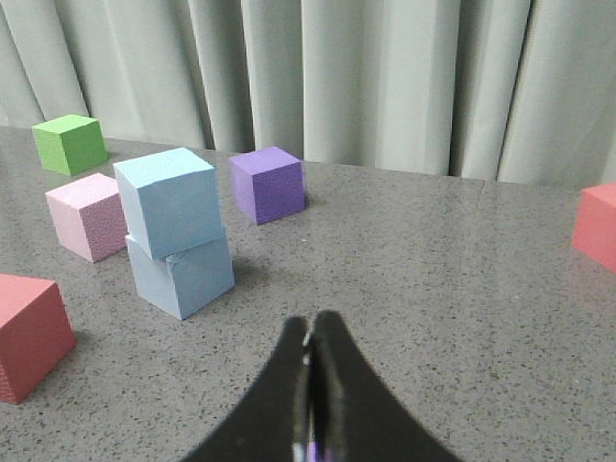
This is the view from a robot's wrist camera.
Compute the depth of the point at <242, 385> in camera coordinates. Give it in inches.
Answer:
It's 15.0 in away.
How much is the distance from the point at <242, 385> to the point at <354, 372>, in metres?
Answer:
About 0.307 m apart.
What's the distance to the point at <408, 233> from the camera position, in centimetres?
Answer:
Maybe 54.8 cm.
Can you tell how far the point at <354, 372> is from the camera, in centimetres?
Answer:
I'd say 9.1 cm.
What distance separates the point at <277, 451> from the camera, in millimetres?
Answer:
I'd say 70 mm.
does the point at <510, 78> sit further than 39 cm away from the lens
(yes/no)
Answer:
Yes.
